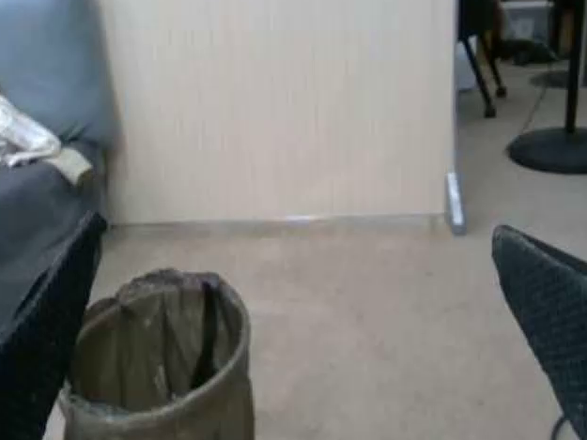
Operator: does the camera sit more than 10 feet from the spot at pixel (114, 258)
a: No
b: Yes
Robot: a
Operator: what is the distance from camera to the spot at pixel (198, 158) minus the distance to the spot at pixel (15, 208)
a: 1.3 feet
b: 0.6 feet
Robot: a
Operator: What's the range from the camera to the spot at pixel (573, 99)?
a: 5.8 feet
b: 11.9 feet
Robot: a
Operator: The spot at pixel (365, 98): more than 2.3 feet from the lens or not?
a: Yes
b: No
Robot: a
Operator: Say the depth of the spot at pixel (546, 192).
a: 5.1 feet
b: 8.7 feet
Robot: a
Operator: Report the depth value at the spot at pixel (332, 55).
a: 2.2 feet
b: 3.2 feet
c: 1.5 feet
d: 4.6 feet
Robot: d
